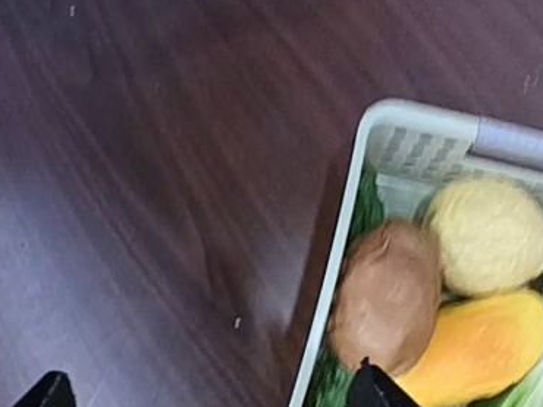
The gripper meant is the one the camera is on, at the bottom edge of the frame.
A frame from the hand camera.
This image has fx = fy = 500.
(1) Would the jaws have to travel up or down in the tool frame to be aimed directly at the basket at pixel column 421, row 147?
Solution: down
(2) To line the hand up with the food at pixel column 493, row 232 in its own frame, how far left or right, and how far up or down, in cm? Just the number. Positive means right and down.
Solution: 15.5, 5.7
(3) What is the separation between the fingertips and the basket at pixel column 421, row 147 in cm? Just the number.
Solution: 21.6
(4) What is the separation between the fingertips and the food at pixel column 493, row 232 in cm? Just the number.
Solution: 21.0
